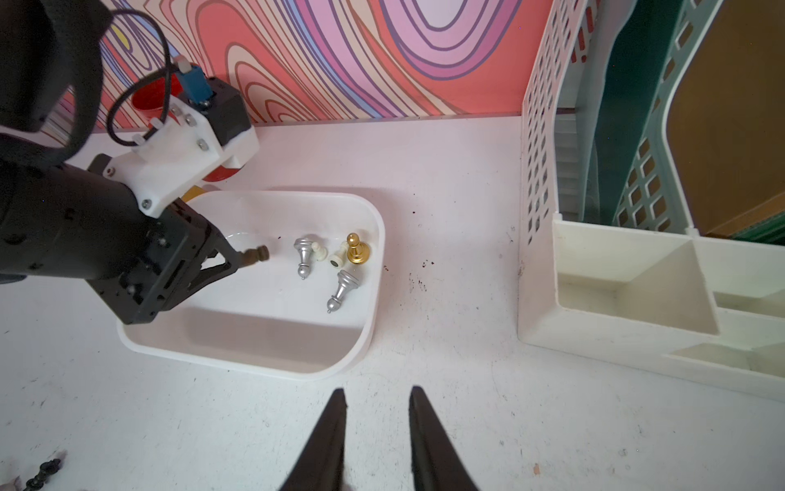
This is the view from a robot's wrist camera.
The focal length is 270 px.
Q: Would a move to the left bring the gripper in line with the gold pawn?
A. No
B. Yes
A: B.
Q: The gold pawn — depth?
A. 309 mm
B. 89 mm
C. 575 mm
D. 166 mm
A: A.
